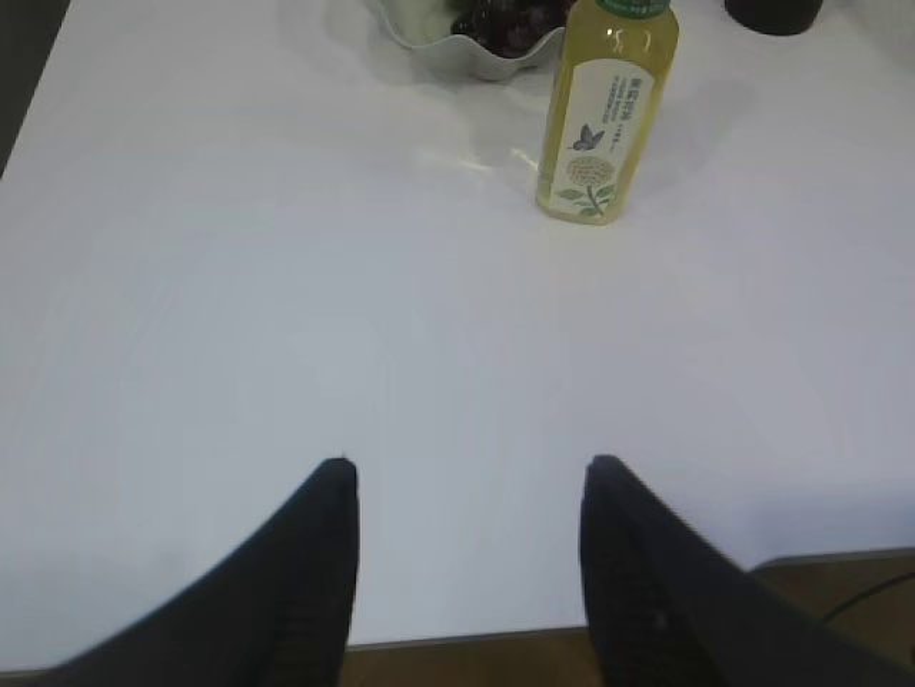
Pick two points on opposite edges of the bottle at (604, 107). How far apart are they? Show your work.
Real size: about 5.8 cm
Endpoints: (552, 95), (654, 119)
Size in the image = sqrt((654 - 552)^2 + (119 - 95)^2) = 105 px
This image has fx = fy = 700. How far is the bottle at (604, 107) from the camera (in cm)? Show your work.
Distance = focal length * real size / size in the image = 700 * 5.8 / 105 = 38.7 cm
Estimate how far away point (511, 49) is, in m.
0.53
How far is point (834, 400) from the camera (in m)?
0.40
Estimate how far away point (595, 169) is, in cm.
42.2
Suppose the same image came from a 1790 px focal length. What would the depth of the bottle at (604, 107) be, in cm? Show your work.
Distance = focal length * real size / size in the image = 1790 * 5.8 / 105 = 98.9 cm
